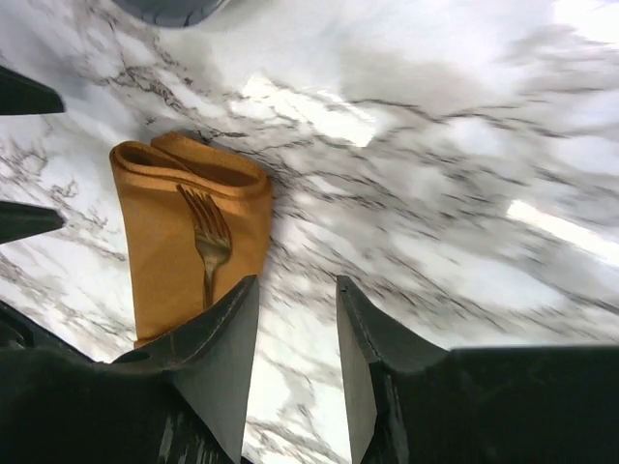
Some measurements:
Which sits in front relative to the camera, the spot at (105, 232) or the spot at (601, 76)? -> the spot at (601, 76)
I'd like the distance from the camera to the spot at (509, 96). -> 13.1 centimeters
Depth estimate for the spot at (229, 96), please. -> 17.4 centimeters
Is the spot at (186, 73) nearer to the camera than the spot at (265, 307), or the other way round? -> the spot at (186, 73)
The spot at (486, 335) is how far from the camera? -> 18.2 centimeters
